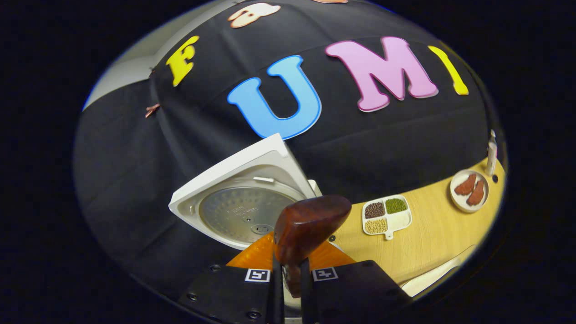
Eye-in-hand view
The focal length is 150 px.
* **foreground pick, the spot at pixel (x=309, y=174) vs the spot at pixel (x=333, y=223):** the spot at pixel (x=333, y=223)
* **camera depth of the spot at pixel (x=371, y=66):** 12.7 inches
* **point-to-point distance the spot at pixel (x=371, y=66)–the spot at pixel (x=309, y=174):** 20.8 inches
